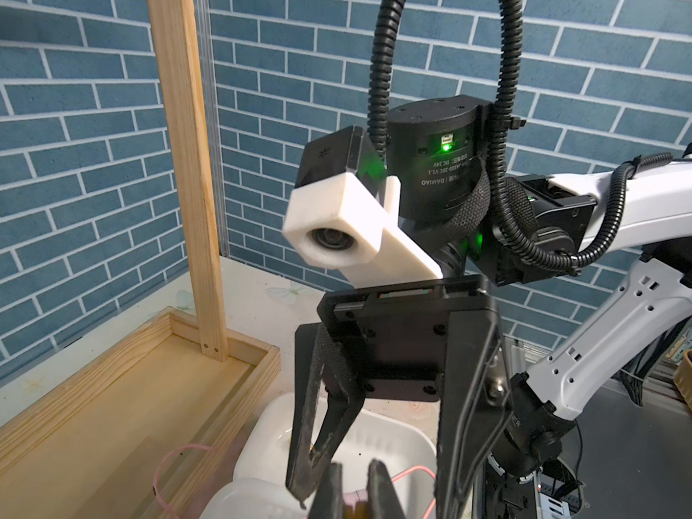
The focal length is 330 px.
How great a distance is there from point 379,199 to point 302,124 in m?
0.66

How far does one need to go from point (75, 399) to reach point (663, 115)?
3.137 feet

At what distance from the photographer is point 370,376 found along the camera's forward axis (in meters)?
0.19

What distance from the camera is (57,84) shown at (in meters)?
0.52

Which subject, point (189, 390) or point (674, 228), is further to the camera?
point (189, 390)

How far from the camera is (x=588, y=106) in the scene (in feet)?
1.76

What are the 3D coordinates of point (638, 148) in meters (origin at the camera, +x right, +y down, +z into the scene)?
(0.474, -0.167, 0.530)

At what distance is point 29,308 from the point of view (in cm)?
54.5

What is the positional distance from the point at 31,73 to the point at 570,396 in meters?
0.82

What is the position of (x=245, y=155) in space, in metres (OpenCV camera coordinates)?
(-0.246, -0.234, 0.823)

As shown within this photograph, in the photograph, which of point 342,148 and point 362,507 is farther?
point 342,148

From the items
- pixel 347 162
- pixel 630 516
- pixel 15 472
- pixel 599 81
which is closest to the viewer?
pixel 347 162

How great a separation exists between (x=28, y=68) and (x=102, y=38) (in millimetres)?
126

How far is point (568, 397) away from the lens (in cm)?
38.5

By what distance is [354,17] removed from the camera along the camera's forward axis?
618 mm

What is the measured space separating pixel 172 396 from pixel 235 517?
27.0 centimetres

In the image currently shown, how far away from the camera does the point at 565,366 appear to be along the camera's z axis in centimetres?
39.1

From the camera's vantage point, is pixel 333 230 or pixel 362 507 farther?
pixel 333 230

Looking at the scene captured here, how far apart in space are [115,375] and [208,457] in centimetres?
22.4

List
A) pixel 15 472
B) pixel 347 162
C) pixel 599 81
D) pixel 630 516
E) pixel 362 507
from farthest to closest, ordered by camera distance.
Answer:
pixel 599 81
pixel 630 516
pixel 15 472
pixel 347 162
pixel 362 507

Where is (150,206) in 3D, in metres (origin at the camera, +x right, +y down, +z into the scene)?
(-0.415, -0.103, 0.716)

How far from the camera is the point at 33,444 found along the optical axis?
42.0cm

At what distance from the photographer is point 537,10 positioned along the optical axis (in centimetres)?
51.7
